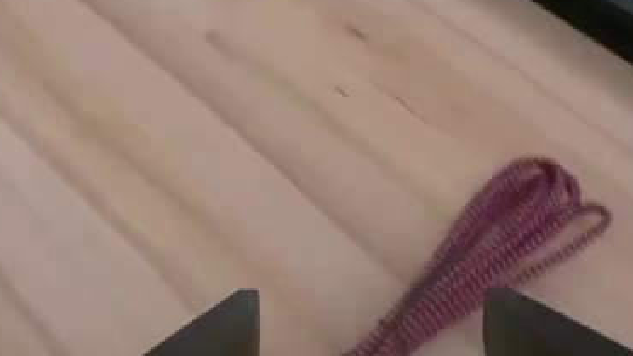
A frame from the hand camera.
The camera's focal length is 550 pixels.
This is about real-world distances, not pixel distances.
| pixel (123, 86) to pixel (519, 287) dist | 16.7 cm |
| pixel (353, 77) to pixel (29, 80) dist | 12.9 cm |
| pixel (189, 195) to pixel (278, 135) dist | 4.0 cm |
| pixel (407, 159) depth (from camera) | 20.7 cm |
